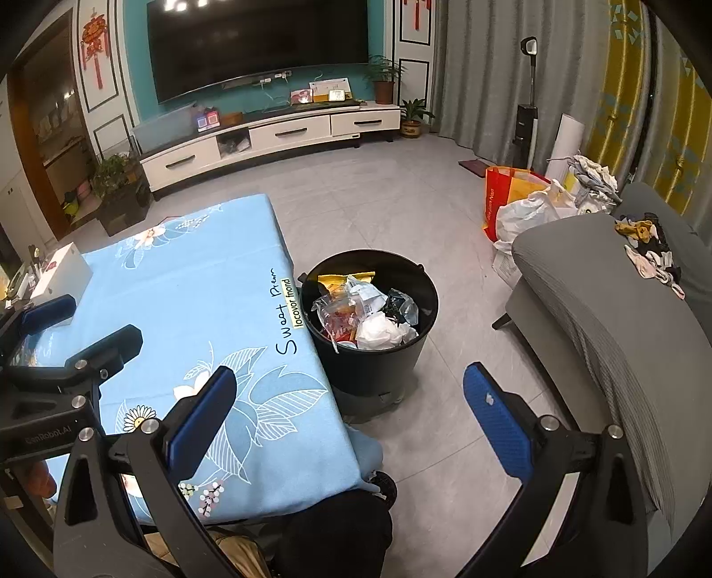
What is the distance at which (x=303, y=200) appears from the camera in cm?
144.5

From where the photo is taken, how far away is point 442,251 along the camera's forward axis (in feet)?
3.735

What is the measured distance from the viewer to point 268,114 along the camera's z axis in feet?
5.295

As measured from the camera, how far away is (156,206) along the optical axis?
1559 millimetres

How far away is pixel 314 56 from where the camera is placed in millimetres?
1492

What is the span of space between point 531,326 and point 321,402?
0.671 m

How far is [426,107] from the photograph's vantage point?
214.4 cm

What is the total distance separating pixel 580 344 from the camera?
448 millimetres

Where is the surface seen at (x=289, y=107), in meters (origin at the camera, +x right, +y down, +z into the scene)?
(-0.473, -1.356, 1.686)

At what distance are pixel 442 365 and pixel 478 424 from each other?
0.709 feet

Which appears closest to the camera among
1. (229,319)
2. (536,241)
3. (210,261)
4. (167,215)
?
(229,319)

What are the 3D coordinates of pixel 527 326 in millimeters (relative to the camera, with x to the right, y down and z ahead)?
(525, 113, 699)

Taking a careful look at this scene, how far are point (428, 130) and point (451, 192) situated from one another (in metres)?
1.271

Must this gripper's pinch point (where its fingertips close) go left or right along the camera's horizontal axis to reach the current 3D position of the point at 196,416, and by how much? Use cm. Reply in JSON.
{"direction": "left", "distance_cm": 5.1}

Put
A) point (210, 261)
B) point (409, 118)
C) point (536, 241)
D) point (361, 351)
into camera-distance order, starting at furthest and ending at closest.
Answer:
1. point (409, 118)
2. point (536, 241)
3. point (210, 261)
4. point (361, 351)

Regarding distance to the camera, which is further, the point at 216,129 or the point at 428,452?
the point at 216,129

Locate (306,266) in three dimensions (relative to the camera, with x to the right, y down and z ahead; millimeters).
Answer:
(-188, -92, 1090)

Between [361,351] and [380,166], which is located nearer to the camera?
[361,351]

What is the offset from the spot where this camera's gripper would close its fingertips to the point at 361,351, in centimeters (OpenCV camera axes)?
(1.0, 4.6, 22.7)

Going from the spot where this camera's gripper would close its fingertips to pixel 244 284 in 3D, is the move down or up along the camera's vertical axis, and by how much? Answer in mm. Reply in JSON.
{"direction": "up", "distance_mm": 45}

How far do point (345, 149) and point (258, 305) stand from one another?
6.271 ft

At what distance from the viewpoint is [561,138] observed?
1.032 m

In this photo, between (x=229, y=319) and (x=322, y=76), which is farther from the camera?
(x=322, y=76)

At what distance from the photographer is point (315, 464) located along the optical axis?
269 millimetres

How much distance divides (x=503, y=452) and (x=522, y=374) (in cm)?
86.6

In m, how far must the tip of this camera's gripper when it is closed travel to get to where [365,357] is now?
0.244

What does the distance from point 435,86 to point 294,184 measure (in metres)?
1.740
